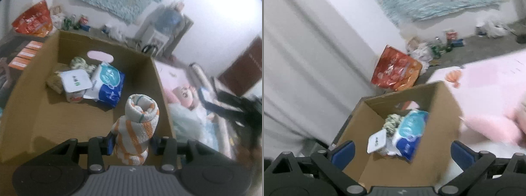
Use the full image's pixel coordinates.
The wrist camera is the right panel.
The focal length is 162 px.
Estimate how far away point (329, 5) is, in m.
1.26
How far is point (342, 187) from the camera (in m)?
0.06
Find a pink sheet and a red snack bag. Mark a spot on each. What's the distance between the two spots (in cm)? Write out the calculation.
Pink sheet: pixel (514, 68), depth ≈ 37.9 cm
Red snack bag: pixel (396, 70), depth ≈ 157.6 cm
Difference in the image plane ≈ 46.0 cm
Depth difference = 157.6 - 37.9 = 119.7 cm
Total distance = √(difference in the image plane² + depth difference²) = √(46.0² + 119.7²) = 128.2 cm
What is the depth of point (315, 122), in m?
1.30
